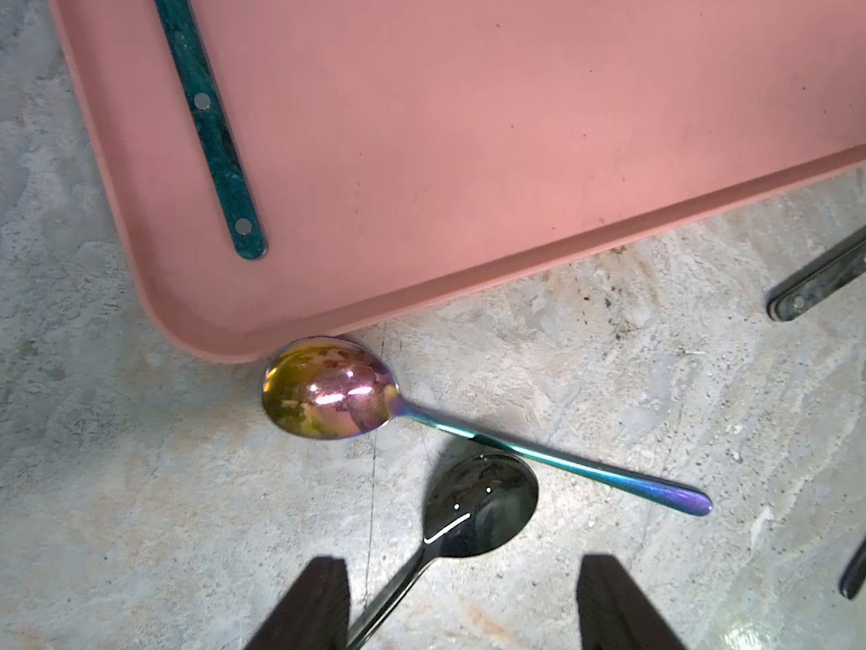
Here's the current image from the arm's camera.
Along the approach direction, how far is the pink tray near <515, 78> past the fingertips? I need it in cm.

about 16.9cm

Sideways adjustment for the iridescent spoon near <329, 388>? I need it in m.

left: 0.050m

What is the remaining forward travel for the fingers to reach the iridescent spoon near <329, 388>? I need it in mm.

about 81mm

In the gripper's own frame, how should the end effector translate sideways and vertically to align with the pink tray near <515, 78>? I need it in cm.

right: 2.3cm and up: 8.1cm

